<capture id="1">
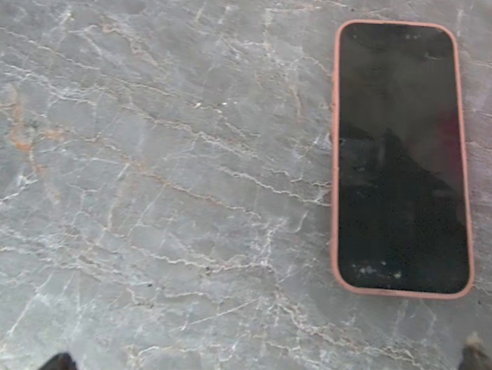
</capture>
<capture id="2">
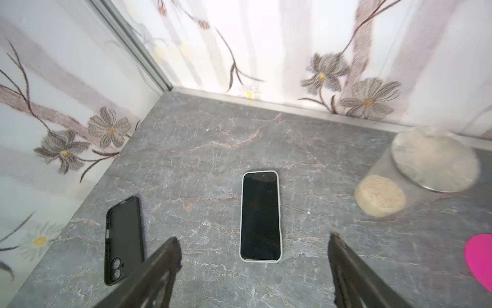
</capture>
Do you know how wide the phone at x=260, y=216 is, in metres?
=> Best guess: 0.07 m.
